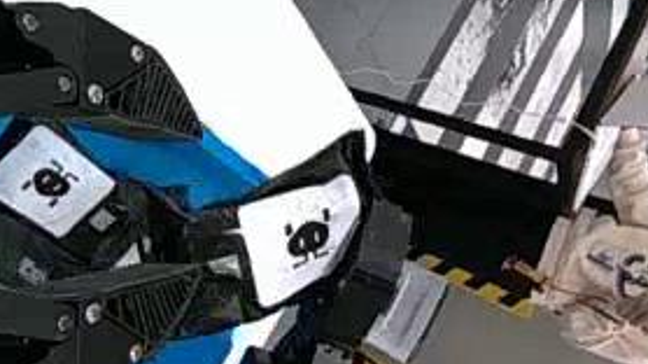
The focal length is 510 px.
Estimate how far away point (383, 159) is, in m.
1.88
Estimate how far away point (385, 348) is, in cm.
243.4
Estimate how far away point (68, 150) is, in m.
0.35
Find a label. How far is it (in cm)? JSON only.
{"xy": [43, 180], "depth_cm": 34.9}
